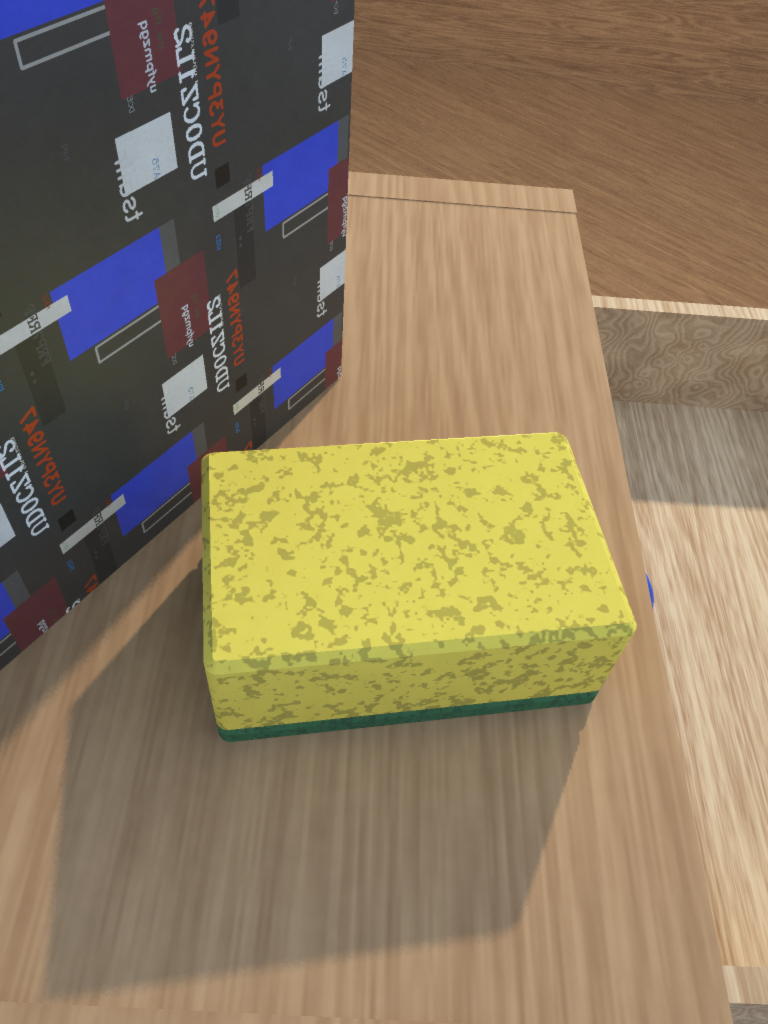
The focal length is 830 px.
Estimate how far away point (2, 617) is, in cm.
19.5
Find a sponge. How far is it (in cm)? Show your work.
Position in the image: (403, 584)
Endpoints: (203, 599), (610, 555)
Apparent size = sqrt((610 - 203)^2 + (599 - 555)^2) = 409 px
Physical size ≈ 9.3 cm
Distance = focal length * physical size / apparent size = 830 * 9.3 / 409 = 18.9 cm
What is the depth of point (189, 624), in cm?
21.7
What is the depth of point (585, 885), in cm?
18.4
